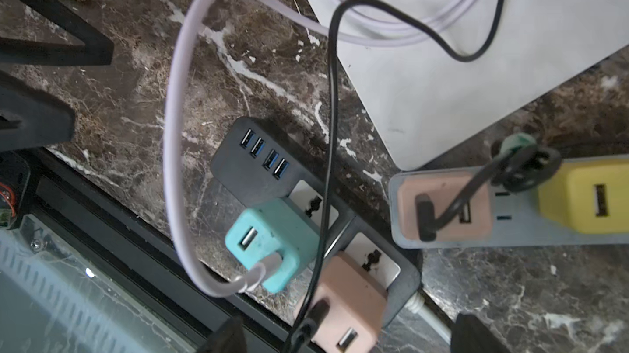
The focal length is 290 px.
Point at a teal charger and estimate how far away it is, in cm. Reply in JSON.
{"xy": [268, 240], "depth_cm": 15.0}
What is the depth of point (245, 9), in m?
0.234
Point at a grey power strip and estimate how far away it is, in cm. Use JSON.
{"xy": [518, 222], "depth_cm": 16.6}
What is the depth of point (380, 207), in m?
0.214
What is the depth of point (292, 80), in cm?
22.6
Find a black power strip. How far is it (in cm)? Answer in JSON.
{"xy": [258, 163], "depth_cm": 20.2}
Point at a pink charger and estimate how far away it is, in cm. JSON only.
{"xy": [349, 309], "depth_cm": 14.1}
